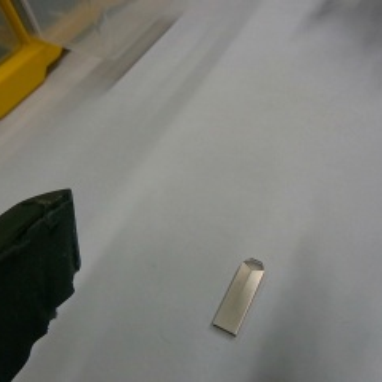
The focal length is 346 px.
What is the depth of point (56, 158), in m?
0.228
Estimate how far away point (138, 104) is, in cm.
25.5
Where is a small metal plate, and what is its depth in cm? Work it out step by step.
Position in the image: (239, 296)
Opposite edges: (223, 330), (256, 259)
Span in the image = √((256 − 223)² + (330 − 259)²) = 78 px
Real span ≈ 3.9 cm
Depth = focal length × real span ÷ span in the image = 346 × 3.9 ÷ 78 = 17.3 cm
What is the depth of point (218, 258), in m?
0.180
